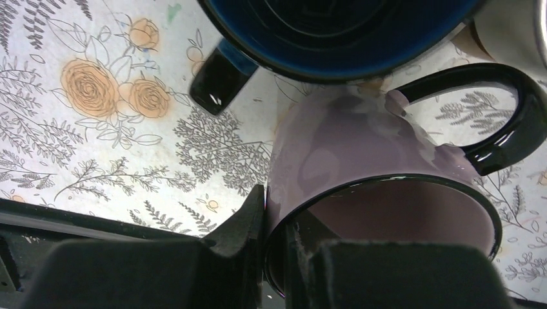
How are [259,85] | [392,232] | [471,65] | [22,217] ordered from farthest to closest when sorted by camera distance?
1. [22,217]
2. [259,85]
3. [392,232]
4. [471,65]

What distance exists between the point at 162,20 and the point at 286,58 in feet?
0.37

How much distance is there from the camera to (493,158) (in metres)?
0.10

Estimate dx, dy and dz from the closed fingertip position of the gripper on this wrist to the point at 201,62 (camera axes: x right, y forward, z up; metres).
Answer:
(-0.045, 0.021, 0.077)

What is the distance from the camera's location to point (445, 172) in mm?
88

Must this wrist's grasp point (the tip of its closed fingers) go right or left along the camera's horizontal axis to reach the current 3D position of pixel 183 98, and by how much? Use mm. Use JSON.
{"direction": "left", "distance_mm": 60}

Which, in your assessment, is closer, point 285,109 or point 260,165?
point 285,109

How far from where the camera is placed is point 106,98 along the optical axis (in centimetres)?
18.7

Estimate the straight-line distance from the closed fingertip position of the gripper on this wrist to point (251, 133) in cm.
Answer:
5.4

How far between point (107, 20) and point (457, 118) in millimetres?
220

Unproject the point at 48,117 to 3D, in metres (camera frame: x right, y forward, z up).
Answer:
(-0.164, 0.199, 0.029)

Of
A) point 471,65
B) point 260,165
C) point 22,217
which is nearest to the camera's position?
point 471,65

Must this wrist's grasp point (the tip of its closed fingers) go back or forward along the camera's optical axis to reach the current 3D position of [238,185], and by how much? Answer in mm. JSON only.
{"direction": "forward", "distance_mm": 59}

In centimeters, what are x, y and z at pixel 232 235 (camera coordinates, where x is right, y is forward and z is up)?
(-1.3, 8.2, -2.3)

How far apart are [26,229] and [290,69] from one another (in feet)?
1.01

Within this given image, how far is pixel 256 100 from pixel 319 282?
0.508ft

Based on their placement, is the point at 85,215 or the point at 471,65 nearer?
the point at 471,65

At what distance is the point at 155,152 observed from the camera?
0.665 feet

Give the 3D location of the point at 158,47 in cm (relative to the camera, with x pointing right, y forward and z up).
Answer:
(-7.2, 16.9, 6.7)

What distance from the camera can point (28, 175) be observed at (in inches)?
8.88

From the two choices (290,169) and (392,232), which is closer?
(290,169)

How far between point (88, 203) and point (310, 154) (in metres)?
0.22

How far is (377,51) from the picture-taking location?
9.2cm

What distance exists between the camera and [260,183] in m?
0.20

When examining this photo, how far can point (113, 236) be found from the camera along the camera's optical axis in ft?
0.82

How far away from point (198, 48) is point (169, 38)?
0.061ft

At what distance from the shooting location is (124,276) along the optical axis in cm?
3.2
